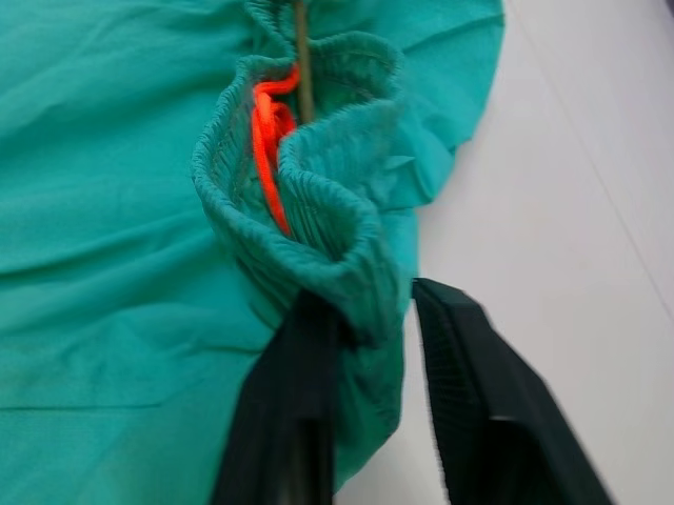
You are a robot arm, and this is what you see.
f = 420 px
Please tell me the depth of the surface at 615,183 as seen from the camera. Answer: 0.335 metres.
At what distance from the camera does the surface at 634,226 appear? Answer: 0.333 metres.
How far is the surface at 615,183 to the surface at 432,343? Answer: 0.342 metres.
How much distance separates the camera from the surface at 432,343? Answer: 0.078 metres.
